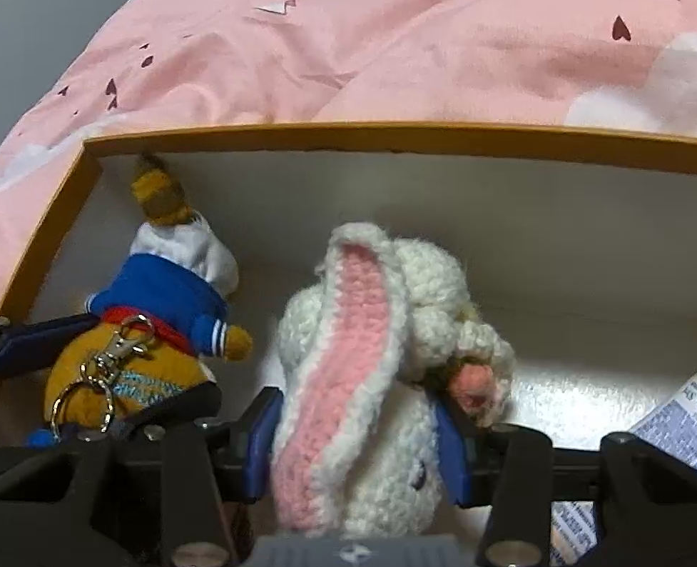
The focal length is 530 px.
What's the z-distance of the spot at 516,118 from the camera?
1: 25 centimetres
2: 105 centimetres
3: 217 centimetres
4: 51 centimetres
Answer: 1
Is the spot at 210,33 nearer to the point the photo was taken from than the spot at 312,446?
1: No
2: Yes
Answer: 1
Of the two, the spot at 310,118 and the spot at 216,151, which one is farther back?
1: the spot at 310,118
2: the spot at 216,151
Answer: 1
How far is the spot at 48,265 from where the picture was taken?
1: 3 centimetres
2: 6 centimetres
3: 11 centimetres
4: 20 centimetres
Answer: 4
dist the spot at 48,265 to the spot at 310,118?
1: 18 centimetres
2: 4 centimetres
3: 2 centimetres
4: 8 centimetres
Answer: 1
How far is the spot at 352,132 to the spot at 312,446?
1: 13 centimetres
2: 9 centimetres
Answer: 2
